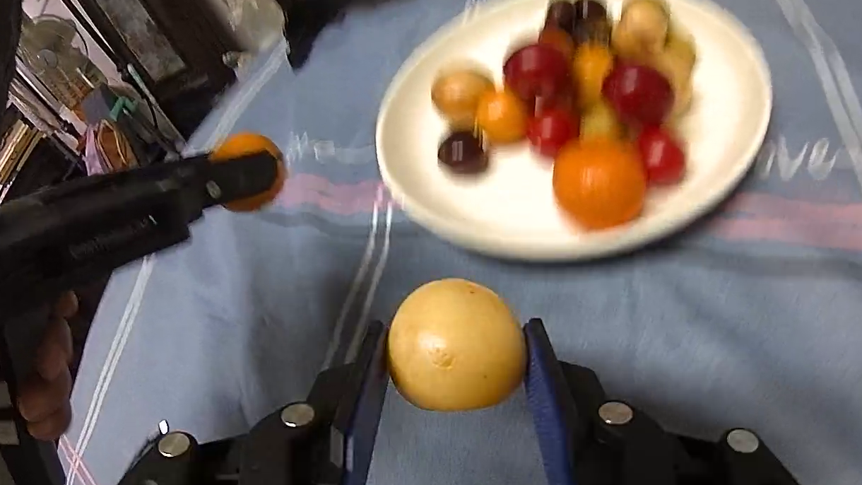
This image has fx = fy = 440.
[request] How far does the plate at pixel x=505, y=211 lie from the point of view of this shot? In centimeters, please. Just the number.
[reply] 24.3
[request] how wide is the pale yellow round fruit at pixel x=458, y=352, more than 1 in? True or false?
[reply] true
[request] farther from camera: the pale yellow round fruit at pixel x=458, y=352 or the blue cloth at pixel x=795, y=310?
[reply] blue cloth
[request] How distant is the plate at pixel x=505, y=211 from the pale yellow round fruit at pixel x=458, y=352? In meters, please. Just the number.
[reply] 0.148
